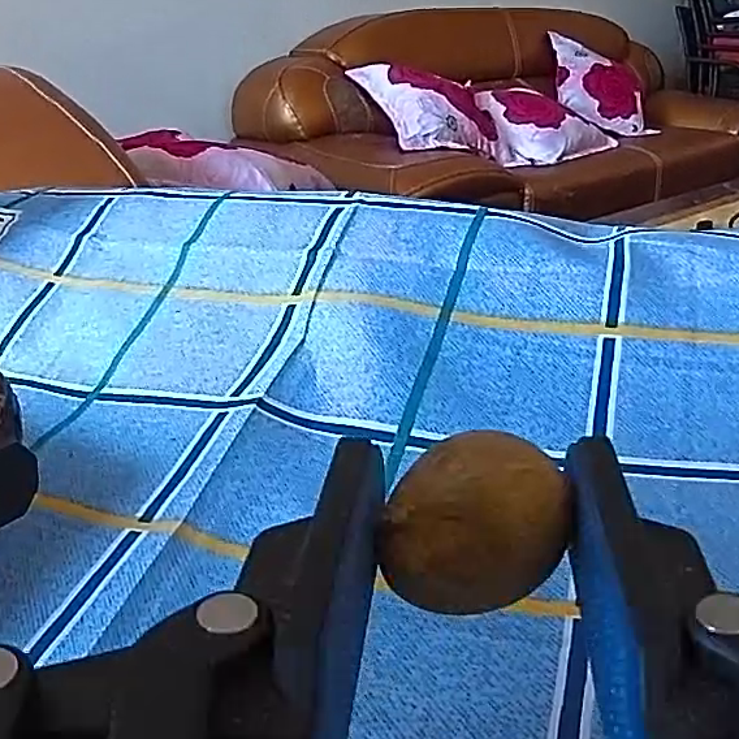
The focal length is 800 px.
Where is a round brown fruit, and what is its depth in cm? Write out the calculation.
Position in the image: (474, 528)
Endpoints: (402, 477), (548, 575)
Size in pixels = sqrt((548 - 402)**2 + (575 - 477)**2) = 176 px
Actual size ~ 2.5 cm
Distance = focal length * actual size / size in pixels = 800 * 2.5 / 176 = 11.4 cm
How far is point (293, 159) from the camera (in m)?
2.213
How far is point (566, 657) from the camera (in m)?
0.212
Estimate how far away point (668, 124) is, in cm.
327.4
